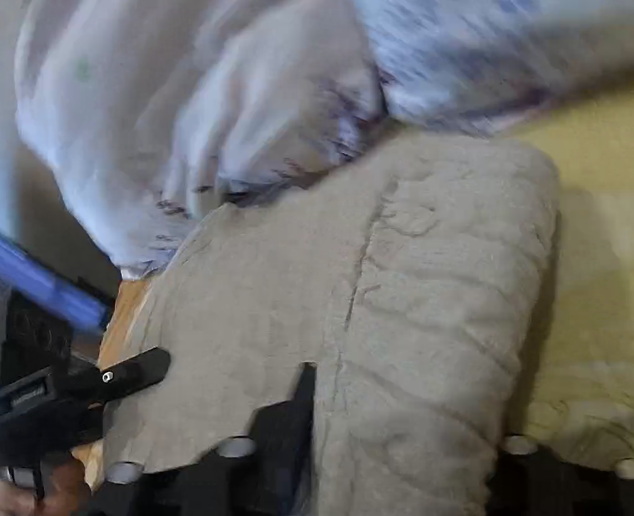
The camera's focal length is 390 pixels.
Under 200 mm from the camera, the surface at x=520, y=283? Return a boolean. True
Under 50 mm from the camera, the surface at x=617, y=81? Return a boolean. False
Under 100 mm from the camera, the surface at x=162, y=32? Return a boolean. False
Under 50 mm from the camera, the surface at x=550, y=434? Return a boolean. False
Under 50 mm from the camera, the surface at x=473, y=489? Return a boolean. False
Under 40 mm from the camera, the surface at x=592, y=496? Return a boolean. False
